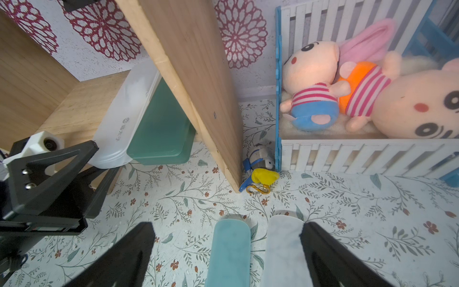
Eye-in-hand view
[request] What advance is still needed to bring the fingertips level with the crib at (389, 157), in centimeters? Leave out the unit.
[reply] 16.7
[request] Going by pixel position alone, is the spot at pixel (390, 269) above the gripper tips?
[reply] no
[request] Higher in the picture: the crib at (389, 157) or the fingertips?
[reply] the crib at (389, 157)
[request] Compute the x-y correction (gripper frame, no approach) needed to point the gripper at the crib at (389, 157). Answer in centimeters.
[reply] right: 26.9; down: 5.4
